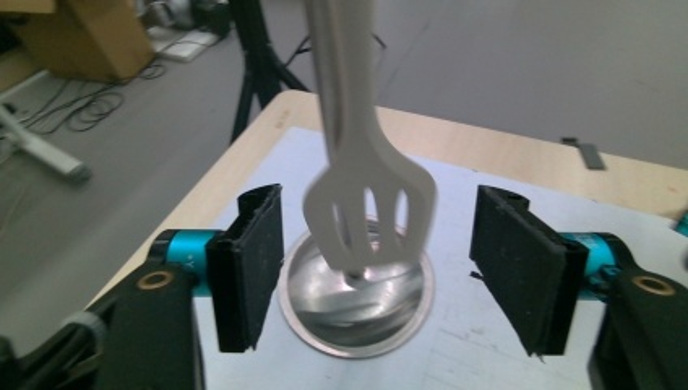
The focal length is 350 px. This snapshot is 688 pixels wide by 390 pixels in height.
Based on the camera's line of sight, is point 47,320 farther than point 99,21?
No

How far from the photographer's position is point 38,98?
69.65 inches

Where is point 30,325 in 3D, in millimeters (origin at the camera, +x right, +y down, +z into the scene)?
(-910, 379, 1014)

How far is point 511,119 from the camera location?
1.408 m

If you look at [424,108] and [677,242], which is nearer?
[677,242]

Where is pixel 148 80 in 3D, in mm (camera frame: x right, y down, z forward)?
(-1004, -587, 1795)

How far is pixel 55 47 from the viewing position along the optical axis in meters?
1.711

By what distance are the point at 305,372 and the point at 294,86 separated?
1.142m

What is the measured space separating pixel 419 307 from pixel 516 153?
25.6cm

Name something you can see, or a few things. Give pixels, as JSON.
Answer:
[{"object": "pale slotted plastic spatula", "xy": [367, 213]}]

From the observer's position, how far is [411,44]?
1.799 m

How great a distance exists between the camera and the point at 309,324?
12.34 inches

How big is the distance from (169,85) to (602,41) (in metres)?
2.132

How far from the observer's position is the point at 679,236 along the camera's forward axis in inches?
13.50

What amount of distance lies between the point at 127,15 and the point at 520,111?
1873 millimetres

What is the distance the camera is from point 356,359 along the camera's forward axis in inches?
11.60

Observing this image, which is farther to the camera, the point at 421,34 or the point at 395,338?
the point at 421,34

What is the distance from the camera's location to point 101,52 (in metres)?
1.652
